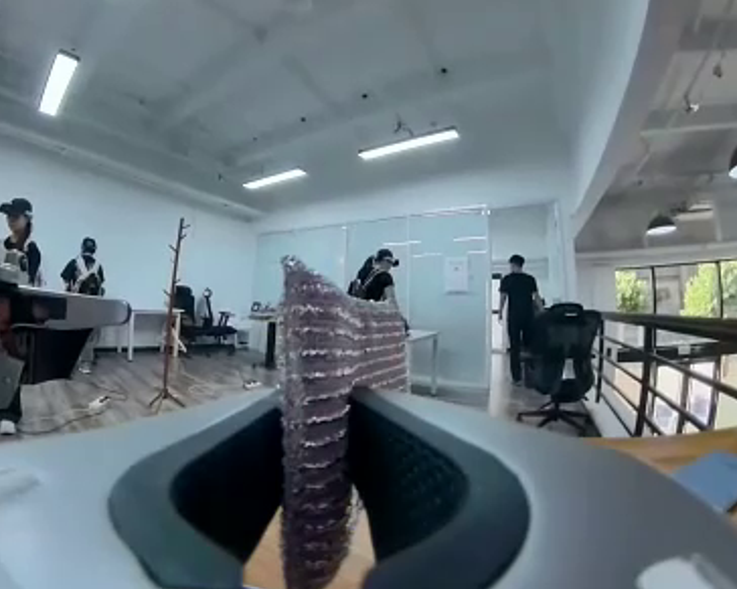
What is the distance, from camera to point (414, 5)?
2095 millimetres

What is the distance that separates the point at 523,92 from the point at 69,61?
4816mm

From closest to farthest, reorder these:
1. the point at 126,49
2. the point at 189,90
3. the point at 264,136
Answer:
the point at 126,49
the point at 189,90
the point at 264,136

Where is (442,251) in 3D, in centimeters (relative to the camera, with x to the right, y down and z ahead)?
(104.1, -57.6, 425.0)

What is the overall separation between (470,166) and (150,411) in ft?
15.631

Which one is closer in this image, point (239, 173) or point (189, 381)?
point (189, 381)

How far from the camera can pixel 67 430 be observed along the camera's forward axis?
4.945 feet

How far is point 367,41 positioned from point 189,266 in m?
4.409

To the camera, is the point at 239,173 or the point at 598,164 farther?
the point at 239,173

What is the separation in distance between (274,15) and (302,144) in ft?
8.047

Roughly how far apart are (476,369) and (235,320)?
4145 millimetres

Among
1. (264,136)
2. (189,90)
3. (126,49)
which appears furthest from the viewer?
(264,136)

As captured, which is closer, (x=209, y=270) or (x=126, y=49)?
(x=126, y=49)

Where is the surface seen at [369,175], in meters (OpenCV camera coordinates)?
(0.048, -1.937, 4.737)

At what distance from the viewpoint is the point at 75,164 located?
2.946 metres

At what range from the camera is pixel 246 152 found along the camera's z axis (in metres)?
4.737

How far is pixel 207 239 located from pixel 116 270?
1.701 m

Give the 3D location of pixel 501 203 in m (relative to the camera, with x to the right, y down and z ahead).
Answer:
(1.812, -1.171, 3.896)

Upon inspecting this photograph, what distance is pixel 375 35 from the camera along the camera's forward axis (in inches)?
97.43

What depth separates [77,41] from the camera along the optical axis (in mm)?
1704

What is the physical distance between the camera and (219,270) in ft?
17.053

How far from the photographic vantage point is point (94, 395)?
2185 millimetres

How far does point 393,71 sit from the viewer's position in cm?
304.6
